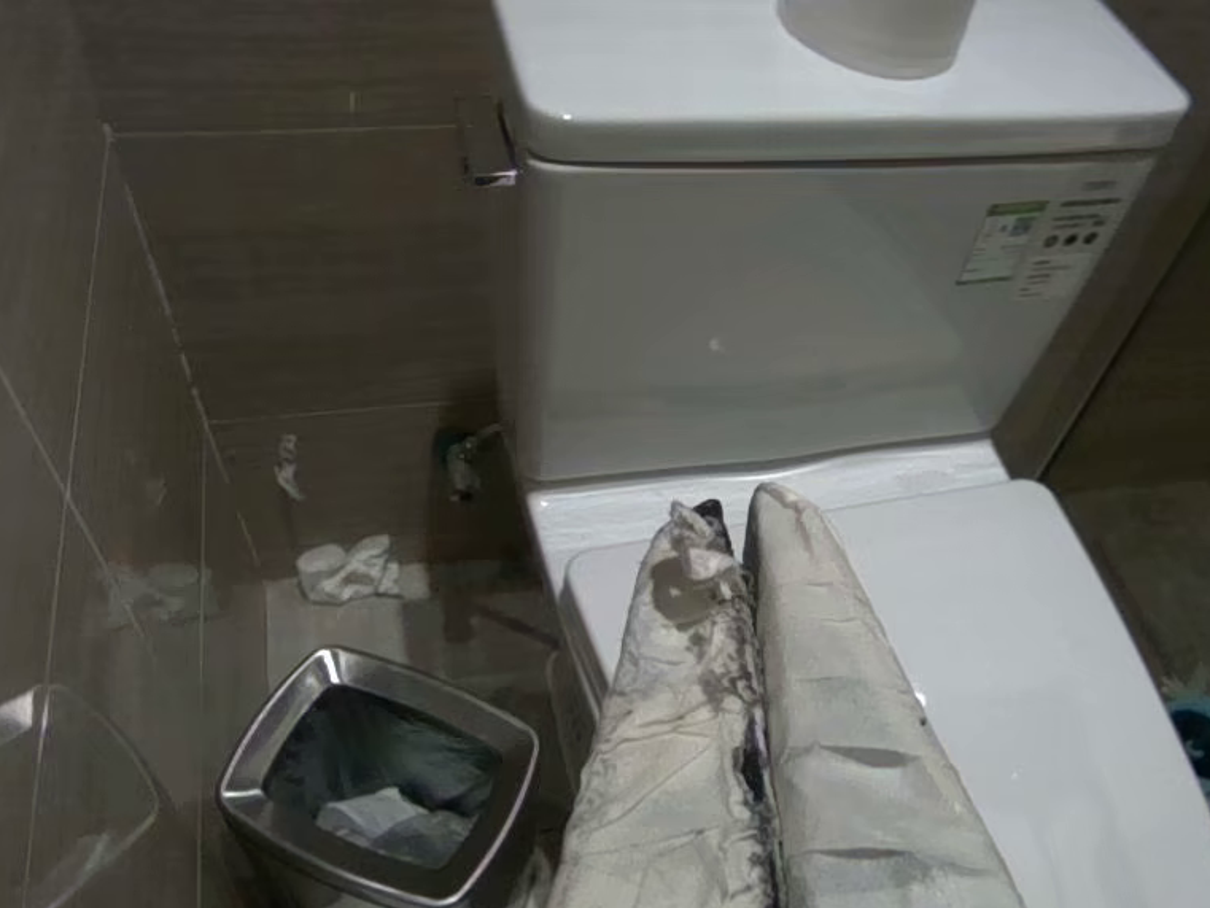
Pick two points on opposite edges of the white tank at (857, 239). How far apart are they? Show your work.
Actual size ≈ 42.7 cm
Edges: (502, 241), (1110, 238)
Size in pixels = sqrt((1110 - 502)^2 + (241 - 238)^2) = 608 px
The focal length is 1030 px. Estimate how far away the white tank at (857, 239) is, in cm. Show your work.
Distance = focal length * actual size / size in pixels = 1030 * 42.7 / 608 = 72.3 cm
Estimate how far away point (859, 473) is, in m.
0.862
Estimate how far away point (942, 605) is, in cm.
75.9
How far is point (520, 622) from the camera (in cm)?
127.7
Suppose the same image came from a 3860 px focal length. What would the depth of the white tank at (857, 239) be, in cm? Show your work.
Distance = focal length * actual size / size in pixels = 3860 * 42.7 / 608 = 271.1 cm
